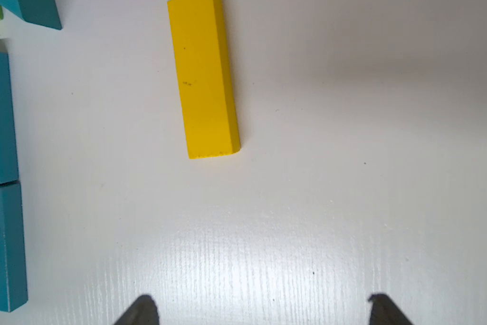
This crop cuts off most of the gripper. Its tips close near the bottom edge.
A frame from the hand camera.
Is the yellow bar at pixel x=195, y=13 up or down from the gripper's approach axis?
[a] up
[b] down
[a]

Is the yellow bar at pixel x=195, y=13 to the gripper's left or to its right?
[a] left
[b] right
[a]

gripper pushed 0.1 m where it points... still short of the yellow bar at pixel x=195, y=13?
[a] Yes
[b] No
[a]

